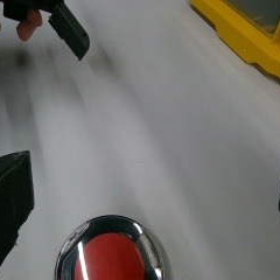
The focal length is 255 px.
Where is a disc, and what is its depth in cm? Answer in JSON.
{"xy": [111, 254], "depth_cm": 14.8}
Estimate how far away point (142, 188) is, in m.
0.179
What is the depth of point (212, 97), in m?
0.221
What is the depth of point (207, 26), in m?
0.281
